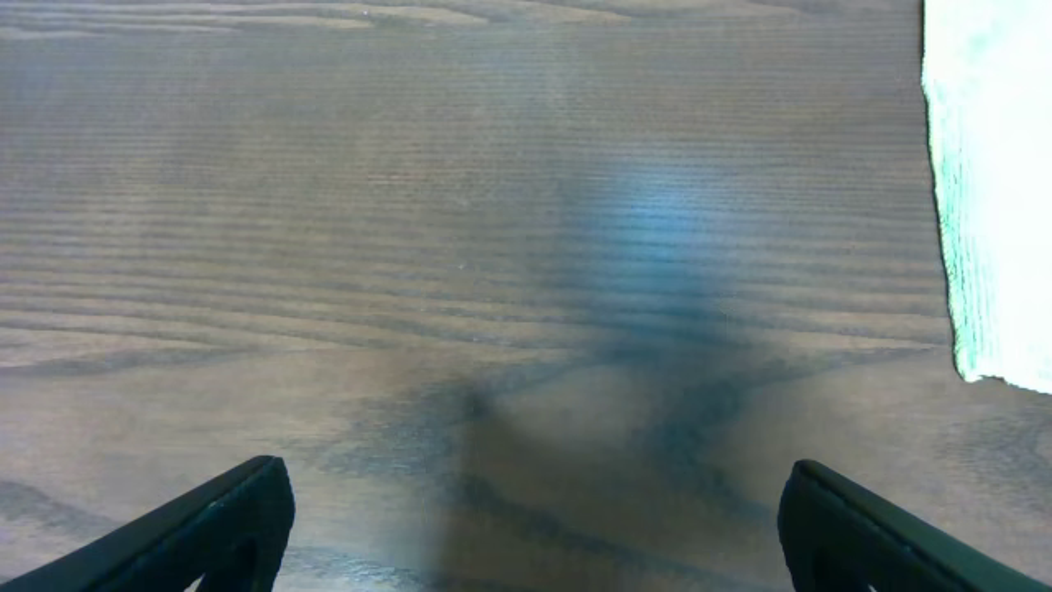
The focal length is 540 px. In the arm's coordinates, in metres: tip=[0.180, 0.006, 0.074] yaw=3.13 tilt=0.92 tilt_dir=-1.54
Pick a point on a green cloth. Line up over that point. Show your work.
Green cloth: pixel (988, 35)
Spot straight below the gripper: (538, 520)
Error right in the picture ≈ 0.217 m
Error up in the picture ≈ 0.217 m
Picture right, in the arm's axes = (cos(yaw), sin(yaw)) = (cos(3.13), sin(3.13)) = (-1.000, 0.012)
Picture up, in the arm's axes = (-sin(yaw), cos(yaw)) = (-0.012, -1.000)
Move = error right × picture right + error up × picture up = 0.217 × (-1.000, 0.012) + 0.217 × (-0.012, -1.000) = (-0.220, -0.214) m
New position = tip + move = (0.180, 0.006) + (-0.220, -0.214) = (-0.040, -0.208) m
Distance to move = √((-0.220)² + (-0.214)²) = 0.307 m
Already lined up (within 0.02 m)? 0.307 ≥ 0.02, so no
